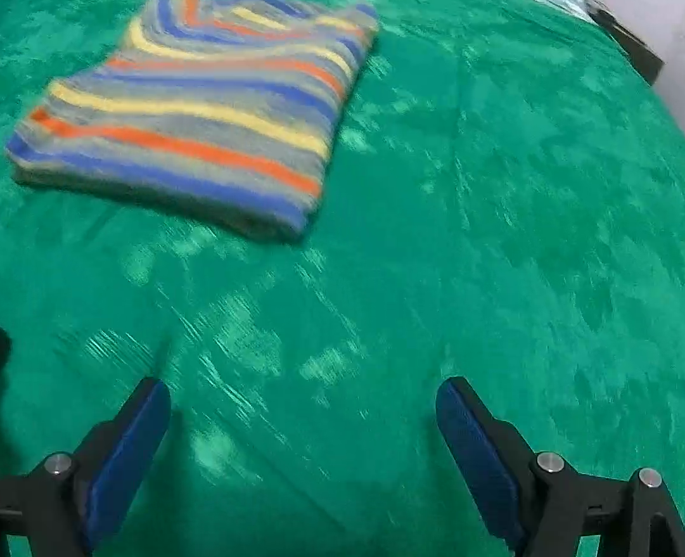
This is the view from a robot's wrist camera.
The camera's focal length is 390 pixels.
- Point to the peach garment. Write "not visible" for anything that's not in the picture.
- not visible
- Tell me the distance from the camera to point x=18, y=78. Tell me briefly.
- 9 inches.
- At which pixel can you see a striped garment, and how far away, in inches? Write "not visible" for anything that's not in the picture.
- x=201, y=113, 7 inches
- Which is nearer in depth, point x=445, y=98 or point x=126, y=556? Tell me briefly.
- It looks like point x=126, y=556 is nearer.
